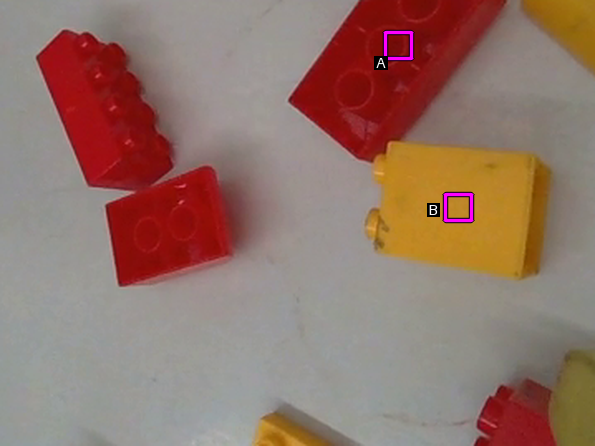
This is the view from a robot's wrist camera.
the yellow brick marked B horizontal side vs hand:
Right
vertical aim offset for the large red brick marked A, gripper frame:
Up: 1.1 cm
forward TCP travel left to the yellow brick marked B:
7.6 cm
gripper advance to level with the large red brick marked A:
12.2 cm
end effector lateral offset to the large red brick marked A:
Right: 5.1 cm
